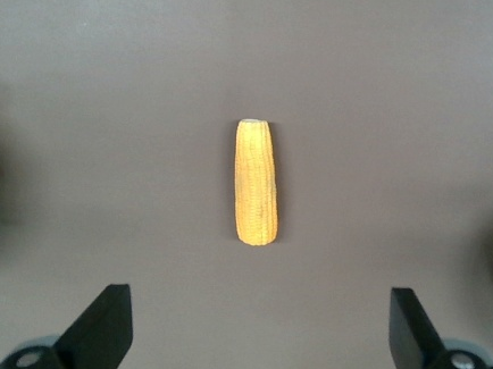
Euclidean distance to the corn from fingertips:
362 mm.
